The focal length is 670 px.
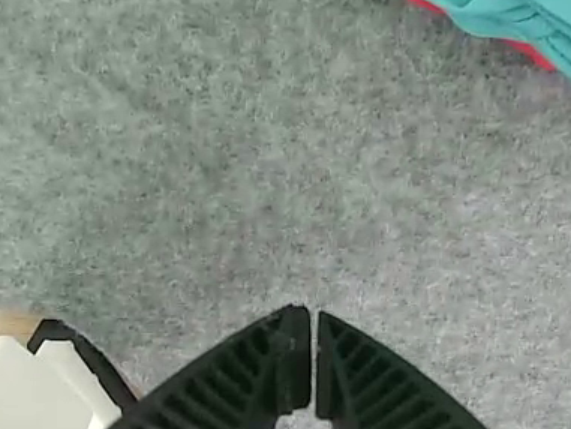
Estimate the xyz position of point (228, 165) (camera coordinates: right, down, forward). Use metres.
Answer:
(-0.019, -0.016, 0.230)

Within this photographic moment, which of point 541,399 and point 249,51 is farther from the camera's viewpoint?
point 541,399

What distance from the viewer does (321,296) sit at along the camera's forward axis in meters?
0.248

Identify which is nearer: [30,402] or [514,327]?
[30,402]

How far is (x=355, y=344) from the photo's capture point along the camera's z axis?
12.3 cm

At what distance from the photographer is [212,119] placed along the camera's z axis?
0.737ft

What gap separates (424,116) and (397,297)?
0.069m

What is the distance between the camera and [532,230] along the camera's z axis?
23.9cm

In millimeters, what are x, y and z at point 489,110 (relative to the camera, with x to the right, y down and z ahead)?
(69, -35, 223)

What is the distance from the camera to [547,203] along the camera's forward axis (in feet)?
0.773

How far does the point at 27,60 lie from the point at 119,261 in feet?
0.233

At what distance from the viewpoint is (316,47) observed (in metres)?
0.216

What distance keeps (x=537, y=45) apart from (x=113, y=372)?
0.186 metres

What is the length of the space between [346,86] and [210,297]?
0.090 m

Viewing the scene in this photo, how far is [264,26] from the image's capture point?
0.214 m

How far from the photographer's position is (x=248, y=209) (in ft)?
0.773

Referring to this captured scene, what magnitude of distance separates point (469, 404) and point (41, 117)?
0.623 ft

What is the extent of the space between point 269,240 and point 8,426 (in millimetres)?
97

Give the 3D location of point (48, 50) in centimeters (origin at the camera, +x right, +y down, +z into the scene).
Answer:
(-7.2, -5.0, 21.8)

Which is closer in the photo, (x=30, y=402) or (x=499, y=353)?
(x=30, y=402)

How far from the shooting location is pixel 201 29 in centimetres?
21.5
